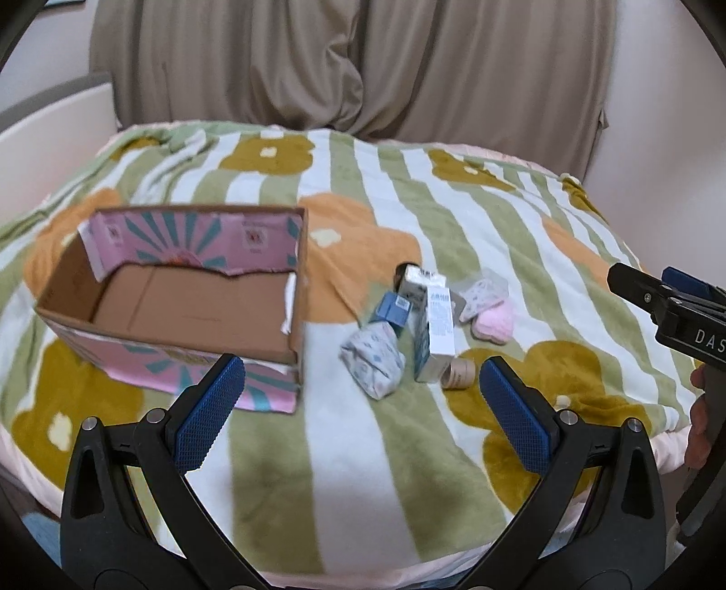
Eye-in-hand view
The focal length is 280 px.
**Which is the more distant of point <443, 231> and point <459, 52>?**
point <459, 52>

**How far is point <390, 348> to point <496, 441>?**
13.8 centimetres

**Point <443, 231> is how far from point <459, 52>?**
83.6 centimetres

